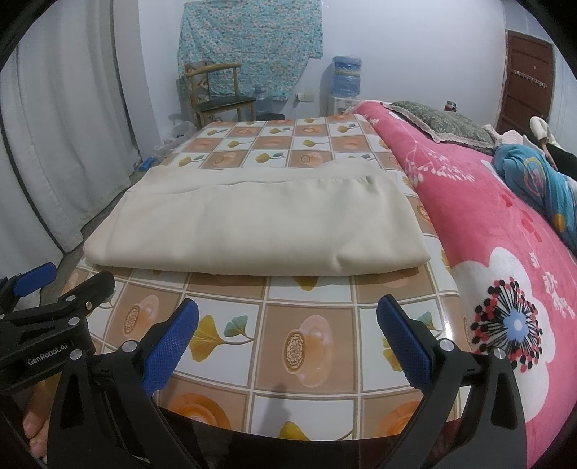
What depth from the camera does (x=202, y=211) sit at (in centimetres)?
28.1

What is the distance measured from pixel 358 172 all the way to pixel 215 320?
0.994ft

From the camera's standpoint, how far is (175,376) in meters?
0.176

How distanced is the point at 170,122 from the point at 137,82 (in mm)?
571

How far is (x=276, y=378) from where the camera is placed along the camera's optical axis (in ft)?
0.592

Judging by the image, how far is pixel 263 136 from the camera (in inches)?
23.04

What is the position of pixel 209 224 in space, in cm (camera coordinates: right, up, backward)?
(-9.4, 1.8, -26.0)

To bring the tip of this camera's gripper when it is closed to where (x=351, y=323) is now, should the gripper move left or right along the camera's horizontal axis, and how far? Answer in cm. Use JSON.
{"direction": "right", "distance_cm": 6.6}

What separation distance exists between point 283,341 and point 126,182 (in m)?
1.807

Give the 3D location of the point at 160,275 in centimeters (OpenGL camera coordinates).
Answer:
(-16.8, -4.8, -26.0)

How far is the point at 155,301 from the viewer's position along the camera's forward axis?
23.4cm

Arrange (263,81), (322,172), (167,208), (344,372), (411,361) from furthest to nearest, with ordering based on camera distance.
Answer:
(263,81) → (322,172) → (167,208) → (344,372) → (411,361)

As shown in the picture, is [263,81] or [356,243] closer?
[356,243]

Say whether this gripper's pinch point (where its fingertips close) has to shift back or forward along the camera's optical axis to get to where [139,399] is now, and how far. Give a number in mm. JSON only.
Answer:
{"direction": "back", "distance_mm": 89}

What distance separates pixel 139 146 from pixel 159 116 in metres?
0.358

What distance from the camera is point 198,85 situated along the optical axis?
61.15 inches

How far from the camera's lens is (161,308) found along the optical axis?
0.227 m

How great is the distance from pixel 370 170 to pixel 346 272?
202mm

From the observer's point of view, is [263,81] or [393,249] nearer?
[393,249]

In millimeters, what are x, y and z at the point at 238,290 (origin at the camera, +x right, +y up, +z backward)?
(-56, -59, -248)

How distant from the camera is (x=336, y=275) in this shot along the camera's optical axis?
245 millimetres

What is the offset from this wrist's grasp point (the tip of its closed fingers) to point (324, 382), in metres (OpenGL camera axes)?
(0.034, -0.098, -0.045)

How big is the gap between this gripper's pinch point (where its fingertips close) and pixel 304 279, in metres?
0.129

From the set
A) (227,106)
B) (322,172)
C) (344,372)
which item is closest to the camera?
(344,372)

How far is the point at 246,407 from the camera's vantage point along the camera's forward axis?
0.524ft

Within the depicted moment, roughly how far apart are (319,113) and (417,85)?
108.4 cm

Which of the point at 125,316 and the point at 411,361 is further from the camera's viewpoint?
the point at 125,316
